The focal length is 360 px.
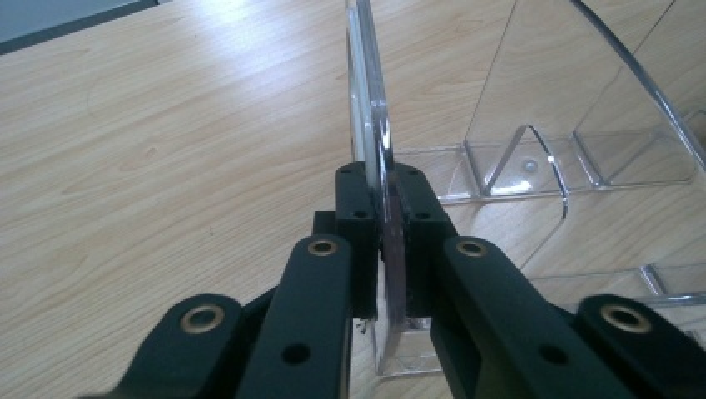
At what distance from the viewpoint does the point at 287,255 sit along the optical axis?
218 mm

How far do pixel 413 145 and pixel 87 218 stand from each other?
226 mm

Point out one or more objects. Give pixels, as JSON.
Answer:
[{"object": "thin clear panel", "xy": [367, 85]}]

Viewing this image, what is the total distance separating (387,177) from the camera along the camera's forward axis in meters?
0.092

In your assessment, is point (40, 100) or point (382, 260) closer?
point (382, 260)

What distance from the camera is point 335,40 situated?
1.080 feet

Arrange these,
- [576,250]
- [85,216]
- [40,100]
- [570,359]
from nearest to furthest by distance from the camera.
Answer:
[570,359] < [576,250] < [85,216] < [40,100]

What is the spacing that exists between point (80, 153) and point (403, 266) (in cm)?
28.6

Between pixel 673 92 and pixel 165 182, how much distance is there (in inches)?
15.29

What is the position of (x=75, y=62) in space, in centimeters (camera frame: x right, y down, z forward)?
(-25.3, -12.5, 32.7)

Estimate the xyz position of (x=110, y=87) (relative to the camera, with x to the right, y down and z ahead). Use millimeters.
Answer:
(-207, -96, 306)

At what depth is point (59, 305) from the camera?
0.674 ft

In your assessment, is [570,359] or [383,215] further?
[383,215]

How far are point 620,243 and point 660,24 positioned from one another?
9.80 inches

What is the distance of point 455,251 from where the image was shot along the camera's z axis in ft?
0.250

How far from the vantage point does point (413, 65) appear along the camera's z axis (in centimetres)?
30.7

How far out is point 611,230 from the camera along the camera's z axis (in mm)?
218

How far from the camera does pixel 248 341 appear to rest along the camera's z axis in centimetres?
6.5
